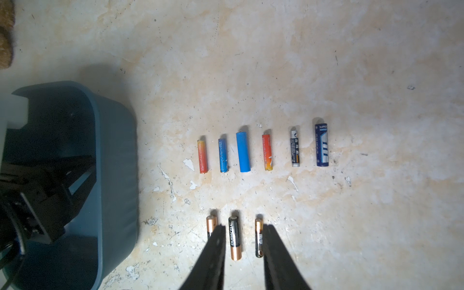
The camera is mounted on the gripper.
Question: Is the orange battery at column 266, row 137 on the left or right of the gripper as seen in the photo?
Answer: From what I can see, right.

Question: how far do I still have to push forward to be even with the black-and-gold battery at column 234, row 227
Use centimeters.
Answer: About 7.9 cm.

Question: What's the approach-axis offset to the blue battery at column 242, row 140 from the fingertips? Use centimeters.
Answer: Around 12.5 cm to go.

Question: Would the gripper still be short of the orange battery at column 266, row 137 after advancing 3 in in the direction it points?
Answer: Yep.

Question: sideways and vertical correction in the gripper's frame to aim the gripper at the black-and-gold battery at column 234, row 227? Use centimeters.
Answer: Move the gripper 0.4 cm to the left and 9.6 cm down.

